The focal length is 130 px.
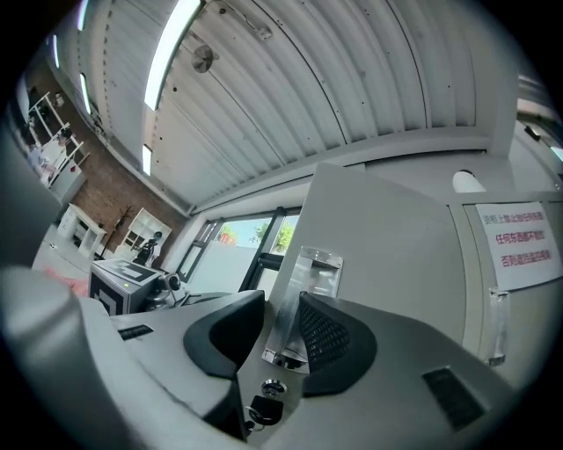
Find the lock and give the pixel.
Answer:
(274, 387)

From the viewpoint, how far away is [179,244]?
9.132ft

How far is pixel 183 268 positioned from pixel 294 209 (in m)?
2.88

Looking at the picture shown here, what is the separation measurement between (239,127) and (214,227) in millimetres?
2150

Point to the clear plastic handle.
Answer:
(318,273)

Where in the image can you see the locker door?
(395,236)

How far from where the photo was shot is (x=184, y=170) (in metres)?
2.27

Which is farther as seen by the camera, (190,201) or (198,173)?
(190,201)

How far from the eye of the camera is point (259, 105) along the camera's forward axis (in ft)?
3.22

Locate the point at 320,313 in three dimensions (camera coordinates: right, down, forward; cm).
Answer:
(2.6, 5.9, 7.6)

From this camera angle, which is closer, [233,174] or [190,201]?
[233,174]

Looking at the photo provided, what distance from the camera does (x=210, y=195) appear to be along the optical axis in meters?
2.79

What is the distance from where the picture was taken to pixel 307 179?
1241 mm

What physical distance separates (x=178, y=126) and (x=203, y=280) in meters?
2.37

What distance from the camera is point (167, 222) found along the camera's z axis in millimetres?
3284

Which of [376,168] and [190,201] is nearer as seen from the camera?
[376,168]

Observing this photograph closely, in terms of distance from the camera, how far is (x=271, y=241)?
148.9 centimetres

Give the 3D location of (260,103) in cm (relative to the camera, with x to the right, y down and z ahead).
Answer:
(-18.8, -110.7, 95.7)

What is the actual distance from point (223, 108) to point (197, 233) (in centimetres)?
300.3

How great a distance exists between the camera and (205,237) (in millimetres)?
2819

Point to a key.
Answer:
[261, 409]
